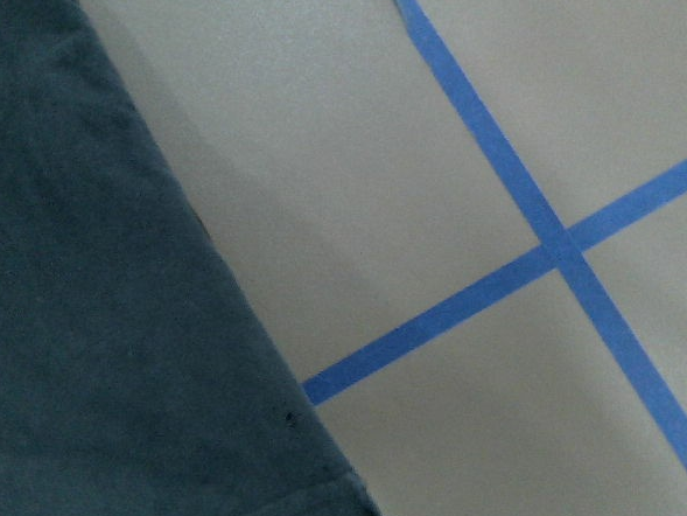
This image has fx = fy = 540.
Measure the point at 53,335 to the point at 235,262, straight line. [cm] A rough figure will do. -> 7
What is the Euclidean distance between the point at 569,109 and the point at 236,466 (cm)? A rough figure will do. -> 18
What's the depth to the point at 43,300 (cm)? A rough figure will do. -> 20
What's the spatial distance between the point at 195,209 and the point at 43,300 (cm)? A rough figure will do. -> 7
Quick sanity check: the point at 235,262 more than 30 centimeters out from the camera? -> no
Estimate the distance between the camera and the point at 236,466. [cm] A rough figure will do. -> 18
Give the depth of the point at 358,459 relative to the camera. [cm] A rough figure will do. -> 20
